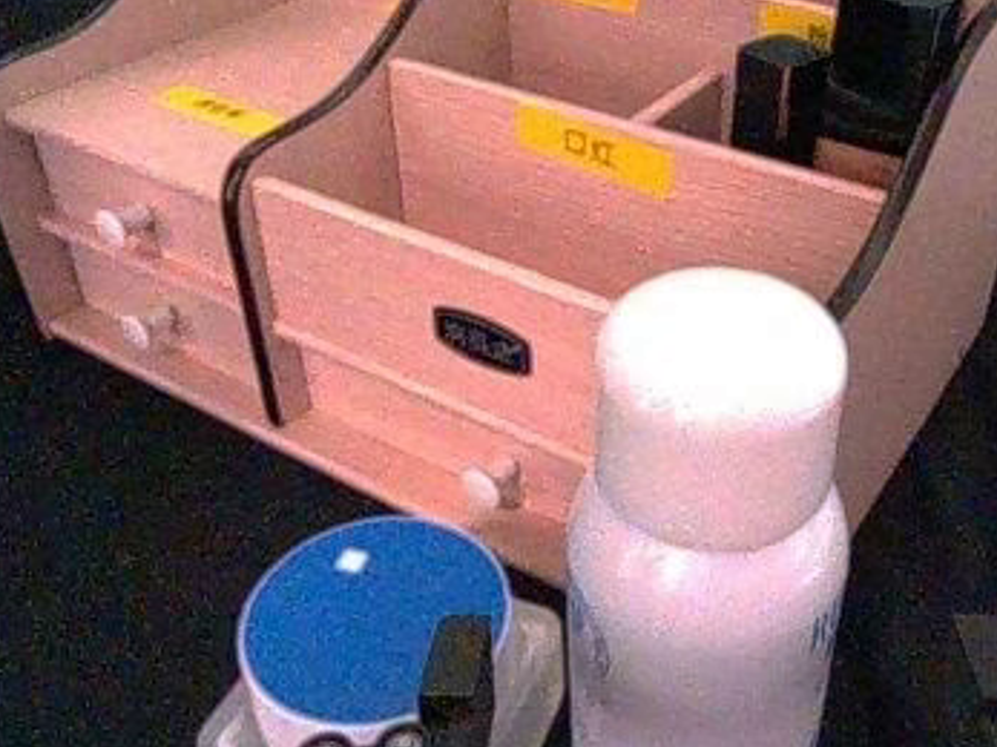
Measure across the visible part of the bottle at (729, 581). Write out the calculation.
True size ≈ 4.1 cm
Opposite edges: (570, 581), (843, 581)
Size in the image = 843 − 570 = 273 px
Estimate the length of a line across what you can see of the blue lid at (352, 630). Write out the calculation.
True size ≈ 5.1 cm
Opposite edges: (270, 700), (464, 538)
Size in the image = √((464 − 270)² + (700 − 538)²) = 253 px
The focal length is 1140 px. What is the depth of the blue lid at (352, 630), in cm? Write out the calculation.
Depth = focal length × true size / size in the image = 1140 × 5.1 / 253 = 23.0 cm
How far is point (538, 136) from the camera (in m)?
0.317
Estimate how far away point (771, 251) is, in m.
0.294
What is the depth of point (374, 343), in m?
0.307
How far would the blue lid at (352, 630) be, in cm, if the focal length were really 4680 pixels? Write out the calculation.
Depth = focal length × true size / size in the image = 4680 × 5.1 / 253 = 94.3 cm
